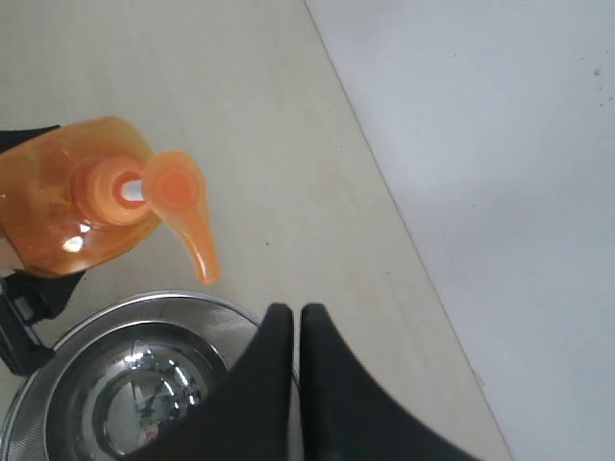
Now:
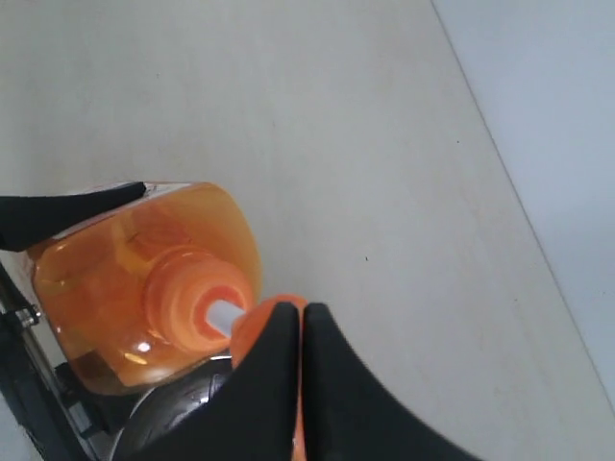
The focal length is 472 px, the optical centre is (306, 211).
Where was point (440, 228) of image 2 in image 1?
[327, 214]
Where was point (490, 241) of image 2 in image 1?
[367, 224]
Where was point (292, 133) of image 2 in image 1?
[198, 138]
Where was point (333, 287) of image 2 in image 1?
[240, 268]
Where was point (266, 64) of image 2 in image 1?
[172, 79]
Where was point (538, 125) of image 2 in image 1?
[398, 129]
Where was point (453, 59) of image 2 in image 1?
[333, 75]
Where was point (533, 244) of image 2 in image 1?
[401, 224]
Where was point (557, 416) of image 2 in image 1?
[422, 357]
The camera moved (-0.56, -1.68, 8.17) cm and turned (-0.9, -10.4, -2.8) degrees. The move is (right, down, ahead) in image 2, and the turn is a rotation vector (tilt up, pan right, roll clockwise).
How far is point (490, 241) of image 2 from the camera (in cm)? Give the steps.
Same point in image 1: (367, 224)
Lens distortion: small
Corrected for the turn = (367, 224) rotated by (0.9, 10.4, 2.8) degrees = (457, 222)
Disparity in x = 457 − 490 = -33 px
Pixels from centre = 457 − 306 = 151 px
Depth = (focal length × move right − pixels from centre × move ahead) / disparity = (472 × (-0.56) − 151 × 8.17) / (-33) = (-264.32 − 1233.67) / (-33) = -1497.99 / (-33) = 45.4 cm
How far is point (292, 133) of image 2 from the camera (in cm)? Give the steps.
Same point in image 1: (198, 138)
Lens distortion: small
Corrected for the turn = (198, 138) rotated by (0.9, 10.4, 2.8) degrees = (289, 129)
Disparity in y = 129 − 133 = -4 px, too small to triangulate
Depth by eye ≈ 45.3 cm
